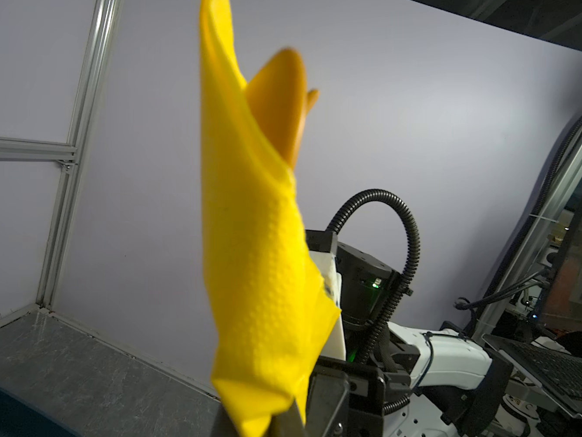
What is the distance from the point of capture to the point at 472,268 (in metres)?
0.706

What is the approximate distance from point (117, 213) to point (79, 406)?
15.93 inches

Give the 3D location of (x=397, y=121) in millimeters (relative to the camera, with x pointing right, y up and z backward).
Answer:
(219, 192, -669)

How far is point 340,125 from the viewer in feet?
2.203

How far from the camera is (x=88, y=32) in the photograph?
625 millimetres

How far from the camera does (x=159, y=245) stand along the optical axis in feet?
2.311

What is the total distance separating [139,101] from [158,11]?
0.190 metres

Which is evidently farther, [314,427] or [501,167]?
[501,167]

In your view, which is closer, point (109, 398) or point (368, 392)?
point (368, 392)

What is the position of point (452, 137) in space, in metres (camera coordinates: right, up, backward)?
(0.328, 0.157, -0.672)

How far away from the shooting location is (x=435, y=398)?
1.486 feet

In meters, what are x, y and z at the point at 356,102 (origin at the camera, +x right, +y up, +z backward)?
(0.135, 0.232, -0.665)

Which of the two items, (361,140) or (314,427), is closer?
(314,427)

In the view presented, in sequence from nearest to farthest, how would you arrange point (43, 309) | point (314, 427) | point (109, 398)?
point (314, 427) → point (109, 398) → point (43, 309)

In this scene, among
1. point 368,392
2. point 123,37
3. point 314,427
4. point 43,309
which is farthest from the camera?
point 43,309

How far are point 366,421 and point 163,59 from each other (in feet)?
2.439

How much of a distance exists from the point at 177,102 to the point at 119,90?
0.150m

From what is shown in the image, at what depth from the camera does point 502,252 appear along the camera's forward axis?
702 mm

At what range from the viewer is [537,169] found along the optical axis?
679 mm

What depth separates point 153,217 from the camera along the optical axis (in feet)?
2.288

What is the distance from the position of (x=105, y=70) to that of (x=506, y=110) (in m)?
0.882

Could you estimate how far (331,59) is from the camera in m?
0.654

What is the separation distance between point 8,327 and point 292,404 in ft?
2.797
